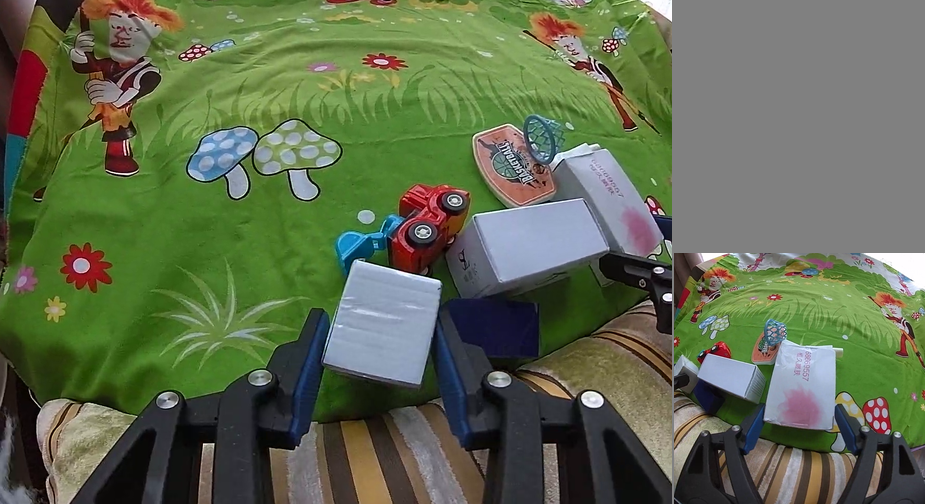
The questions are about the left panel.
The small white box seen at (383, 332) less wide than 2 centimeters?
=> No
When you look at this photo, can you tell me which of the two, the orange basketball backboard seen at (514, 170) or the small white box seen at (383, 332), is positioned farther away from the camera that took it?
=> The orange basketball backboard
